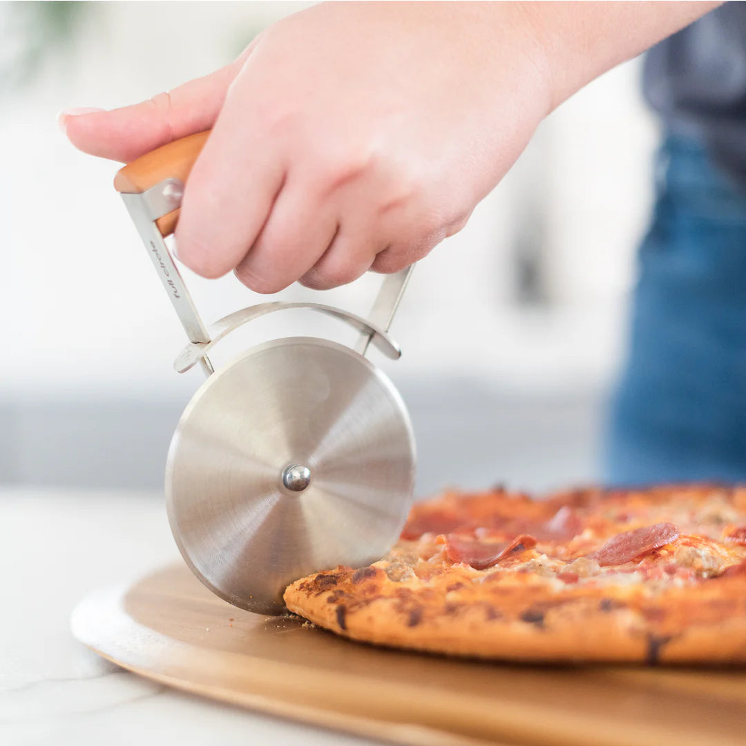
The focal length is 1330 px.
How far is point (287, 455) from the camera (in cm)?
45.1
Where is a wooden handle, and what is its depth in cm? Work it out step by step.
Position in the image: (161, 170)
Endpoints: (139, 193), (208, 130)
Size in pixels = √((208 - 139)² + (193 - 130)²) = 93 px
Physical size ≈ 2.9 cm
Distance = focal length · physical size / size in pixels = 1330 · 2.9 / 93 = 41.5 cm
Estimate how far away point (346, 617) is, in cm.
41.6
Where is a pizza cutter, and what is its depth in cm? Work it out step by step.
Position in the image: (274, 427)
Endpoints: (174, 143), (327, 568)
Size in pixels = √((327 - 174)² + (568 - 143)²) = 452 px
Physical size ≈ 15.4 cm
Distance = focal length · physical size / size in pixels = 1330 · 15.4 / 452 = 45.3 cm
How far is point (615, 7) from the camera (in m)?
0.447
